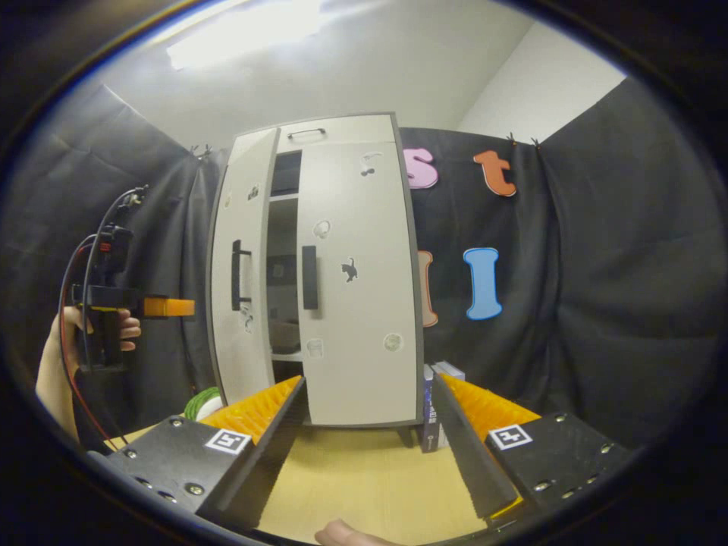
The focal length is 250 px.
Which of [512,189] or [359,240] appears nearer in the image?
[359,240]

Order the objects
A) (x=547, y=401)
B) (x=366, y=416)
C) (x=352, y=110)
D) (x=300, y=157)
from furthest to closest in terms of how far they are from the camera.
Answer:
(x=352, y=110), (x=547, y=401), (x=300, y=157), (x=366, y=416)

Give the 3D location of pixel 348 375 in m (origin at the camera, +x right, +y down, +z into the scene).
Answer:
(-0.036, 0.263, 0.503)

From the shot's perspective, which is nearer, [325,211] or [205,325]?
[325,211]

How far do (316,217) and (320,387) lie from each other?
45.7 centimetres

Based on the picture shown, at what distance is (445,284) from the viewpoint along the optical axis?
89.3 centimetres

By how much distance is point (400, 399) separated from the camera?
490 millimetres

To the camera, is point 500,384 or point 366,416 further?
point 500,384

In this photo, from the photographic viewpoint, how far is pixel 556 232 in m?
0.865

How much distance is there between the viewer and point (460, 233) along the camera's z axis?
0.903 m

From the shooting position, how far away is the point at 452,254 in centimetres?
89.9

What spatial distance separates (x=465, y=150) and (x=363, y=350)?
1.073 meters

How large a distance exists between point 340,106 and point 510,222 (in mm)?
1730

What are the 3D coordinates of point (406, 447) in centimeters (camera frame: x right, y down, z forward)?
(11.0, 52.2, 47.8)

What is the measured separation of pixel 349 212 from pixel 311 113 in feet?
5.929

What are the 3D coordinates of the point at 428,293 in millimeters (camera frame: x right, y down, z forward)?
(246, 86, 893)

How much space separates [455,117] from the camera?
177.0 cm

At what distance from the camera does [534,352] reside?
86.5 centimetres

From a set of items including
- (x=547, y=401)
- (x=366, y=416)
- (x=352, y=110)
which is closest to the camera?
(x=366, y=416)

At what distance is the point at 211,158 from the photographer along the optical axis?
90.2 centimetres

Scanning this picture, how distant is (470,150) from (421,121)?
1.358m

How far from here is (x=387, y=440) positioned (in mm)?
527

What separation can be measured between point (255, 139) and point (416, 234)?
27.55 inches
